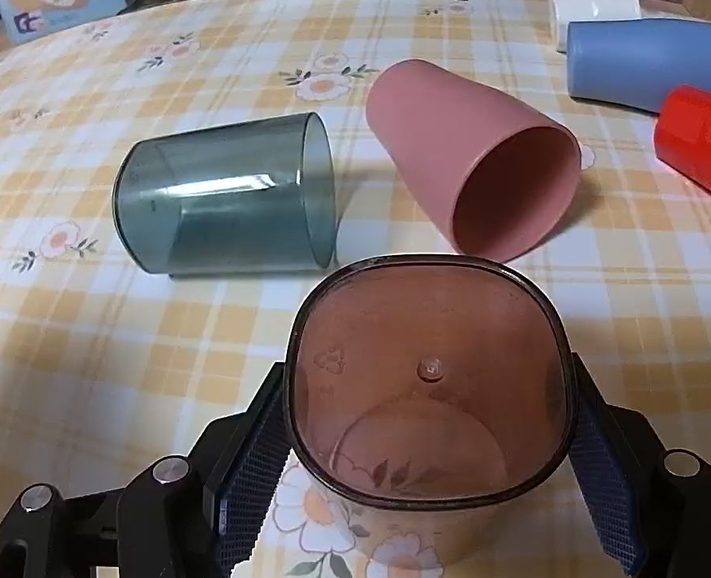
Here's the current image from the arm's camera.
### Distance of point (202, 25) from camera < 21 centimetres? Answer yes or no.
No.

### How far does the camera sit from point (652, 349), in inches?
7.4 inches.

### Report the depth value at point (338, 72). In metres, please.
0.341 metres.

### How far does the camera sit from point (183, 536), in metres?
0.068 metres.

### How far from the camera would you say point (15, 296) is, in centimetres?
25.0 centimetres.

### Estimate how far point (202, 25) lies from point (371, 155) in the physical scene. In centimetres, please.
29.6 centimetres.

